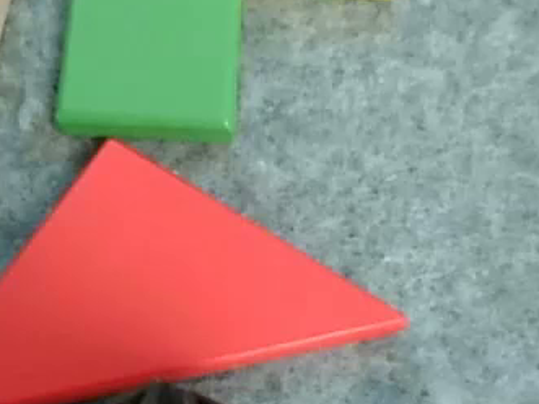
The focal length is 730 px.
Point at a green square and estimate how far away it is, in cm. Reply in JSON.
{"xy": [153, 44], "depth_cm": 14.3}
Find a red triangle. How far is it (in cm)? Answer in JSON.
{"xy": [145, 282], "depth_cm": 13.2}
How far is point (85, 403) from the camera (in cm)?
13.6
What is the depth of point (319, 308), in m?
0.132
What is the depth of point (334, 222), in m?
0.145
